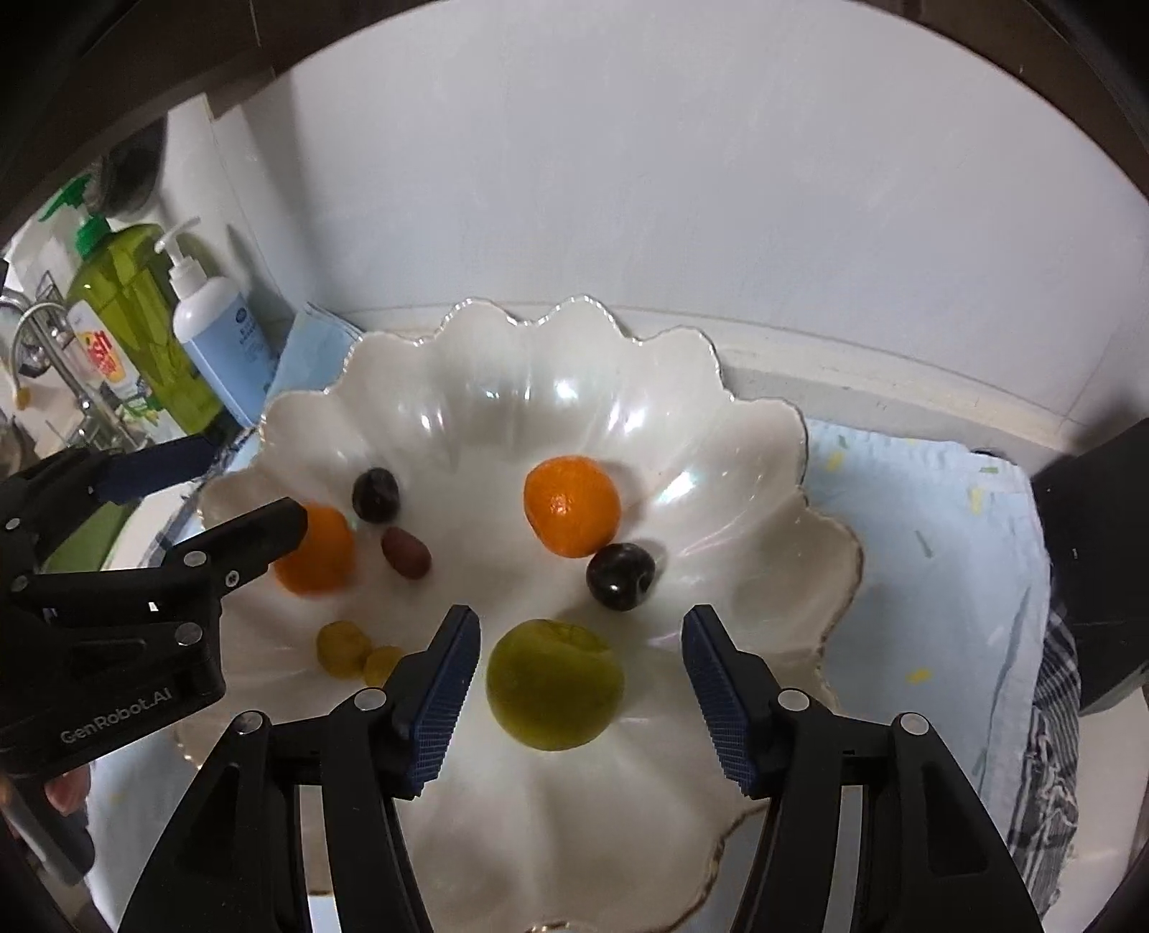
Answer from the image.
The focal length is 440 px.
1. Does reaching the green fruit at [556, 682] with the camera take a longer move than reaching the white-and-blue pump bottle at [221, 341]?
A. no
B. yes
A
2. If the wrist camera were rolled a half turn about its viewing axis before the shot, which side of the green fruit at [556, 682] would the white-and-blue pump bottle at [221, 341] appear on, right or left?
A. left
B. right
B
3. Imagine walking toward the camera from a point far beyond both objects along its line of sight. Which would you reach first, the white-and-blue pump bottle at [221, 341] or the green fruit at [556, 682]?
A. the green fruit
B. the white-and-blue pump bottle
B
4. If the gripper were lined up over the green fruit at [556, 682] but meant to reach the white-and-blue pump bottle at [221, 341], which way should it shift in the image, right or left?
A. left
B. right
A
